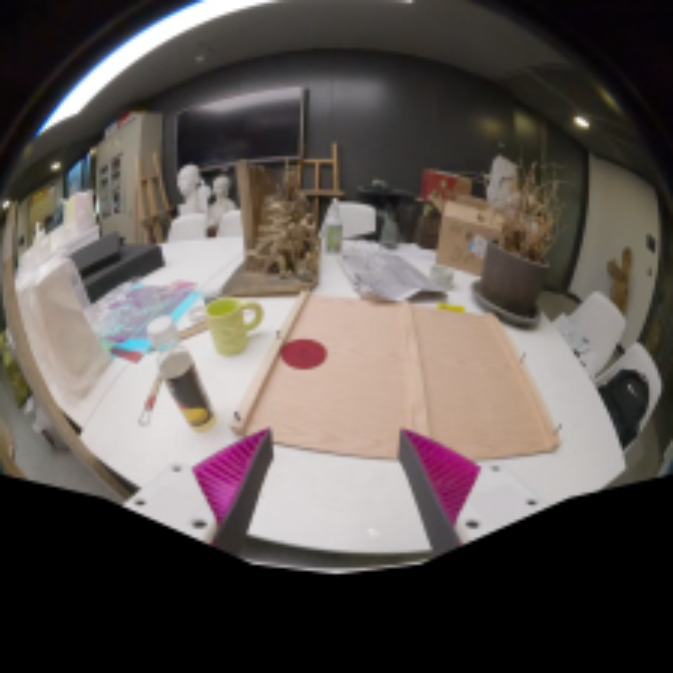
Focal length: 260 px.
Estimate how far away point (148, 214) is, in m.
2.16
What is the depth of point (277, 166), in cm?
217.3
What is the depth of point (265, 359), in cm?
47.8
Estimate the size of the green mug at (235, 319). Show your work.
Real size ≈ 11.3 cm
Edges: (235, 298), (235, 353)
Apparent size = 353 − 298 = 55 px
